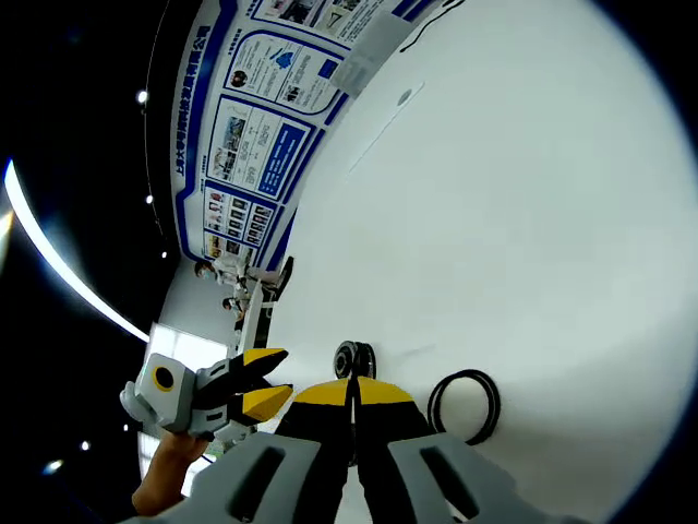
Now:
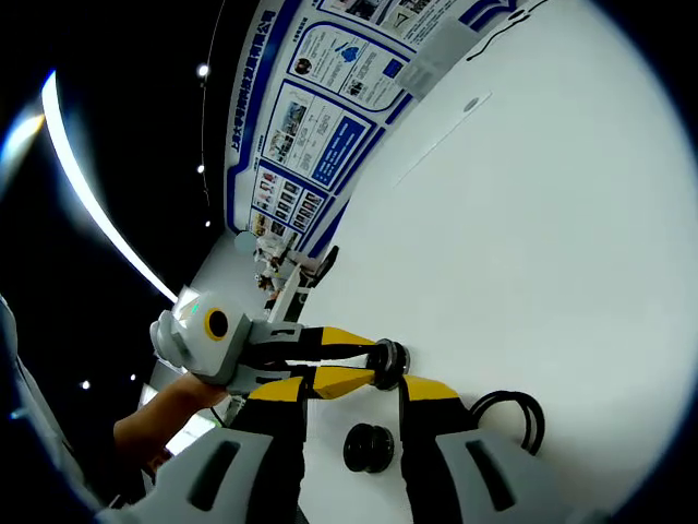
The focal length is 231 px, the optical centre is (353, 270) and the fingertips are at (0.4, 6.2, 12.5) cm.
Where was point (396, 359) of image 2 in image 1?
[359, 357]
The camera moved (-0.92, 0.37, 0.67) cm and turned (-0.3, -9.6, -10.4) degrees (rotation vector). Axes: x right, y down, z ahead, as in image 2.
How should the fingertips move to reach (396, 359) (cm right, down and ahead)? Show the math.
In image 1: (359, 357)
Lens distortion: too large to triangulate
Estimated depth ≈ 16.5 cm
Right of the camera ≈ 3.3 cm
Down from the camera ≈ 6.8 cm
From the fingertips = (right, down, depth) - fingertips = (3.3, 6.8, 16.5) - (0.4, 6.2, 12.5) = (2.9, 0.6, 4.0) cm
Between the fingers? no
